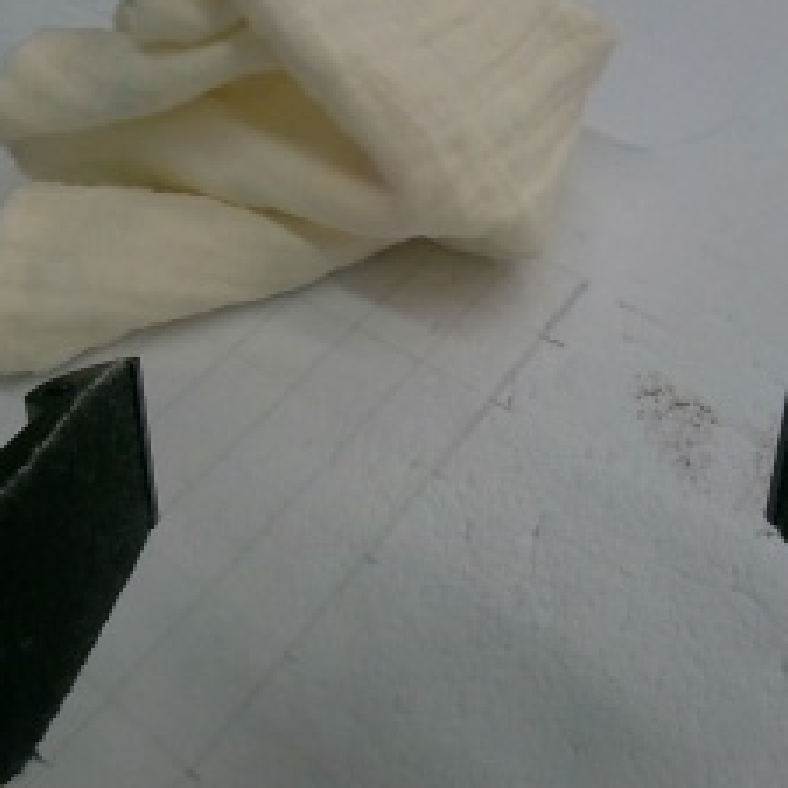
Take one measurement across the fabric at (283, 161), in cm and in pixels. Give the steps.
True span ~ 14.1 cm
Edge pixels: (15, 161), (565, 161)
Apparent span = 565 - 15 = 550 px
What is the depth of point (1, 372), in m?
0.180
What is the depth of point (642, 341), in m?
0.184
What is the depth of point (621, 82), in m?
0.264
